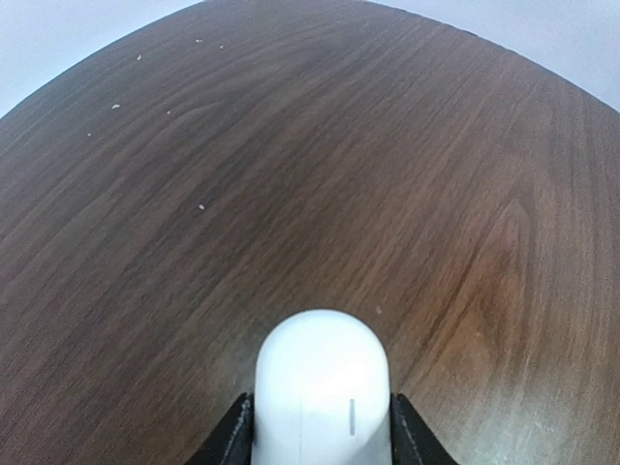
If I'm looking through this camera, how far away is the surface at <472, 23>? Give it in centimeters.
Answer: 32.7 centimeters
Which has more distance from the camera: the surface at <212, 31> or the surface at <317, 228>?
Answer: the surface at <212, 31>
In this image, which is closer: the surface at <77, 256> or the surface at <526, 162>?
Answer: the surface at <77, 256>
Camera distance of the surface at <285, 65>? Give it in centimeters.
Answer: 21.9 centimeters
How far is the surface at <317, 228> to the surface at <150, 130>? Give it in centimeters.
Answer: 12.7 centimeters
Need depth of the surface at <150, 130> from the camera. Give it in centimeters.
Answer: 17.6 centimeters
how far is it the surface at <285, 65> to the surface at <472, 23>
Give it in centimeters.
Answer: 29.2 centimeters
How far would I have to move to get from the surface at <526, 162> to the surface at <77, 256> in a straight line? Give it in centimeters.
Answer: 25.3 centimeters
